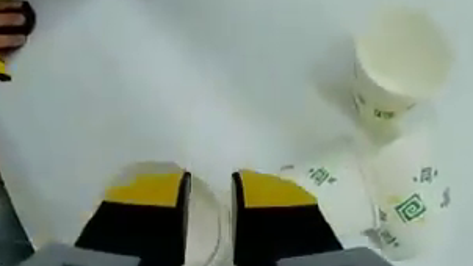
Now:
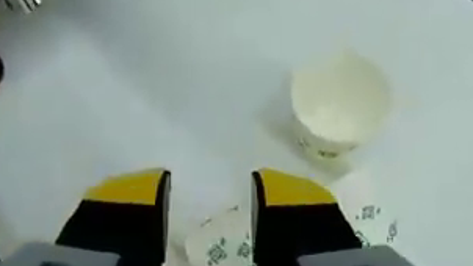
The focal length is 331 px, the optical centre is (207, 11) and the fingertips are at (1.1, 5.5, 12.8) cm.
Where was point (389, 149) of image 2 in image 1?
[438, 116]
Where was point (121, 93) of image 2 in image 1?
[161, 46]
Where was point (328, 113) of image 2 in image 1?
[393, 67]
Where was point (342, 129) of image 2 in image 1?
[407, 84]
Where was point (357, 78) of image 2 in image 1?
[423, 37]
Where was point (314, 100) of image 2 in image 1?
[378, 54]
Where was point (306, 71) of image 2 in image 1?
[369, 25]
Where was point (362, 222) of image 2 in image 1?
[419, 186]
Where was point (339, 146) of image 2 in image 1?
[400, 103]
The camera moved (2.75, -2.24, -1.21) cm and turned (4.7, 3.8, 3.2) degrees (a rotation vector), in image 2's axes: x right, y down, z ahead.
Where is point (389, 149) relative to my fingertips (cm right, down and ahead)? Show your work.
In image 1: (438, 116)
Lens distortion: too large to triangulate
Depth ~ 24.3 cm
Right of the camera ~ 16.1 cm
Down from the camera ~ 12.2 cm
From the fingertips = (right, down, depth) - fingertips = (16.1, 12.2, 24.3) - (1.1, 5.5, 12.8) = (15.0, 6.7, 11.5) cm
Between the fingers? no
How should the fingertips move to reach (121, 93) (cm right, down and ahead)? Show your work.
In image 1: (161, 46)
Lens distortion: too large to triangulate
Depth ~ 33.6 cm
Right of the camera ~ -9.2 cm
Down from the camera ~ 8.7 cm
From the fingertips = (right, down, depth) - fingertips = (-9.2, 8.7, 33.6) - (1.1, 5.5, 12.8) = (-10.3, 3.2, 20.8) cm
Between the fingers? no
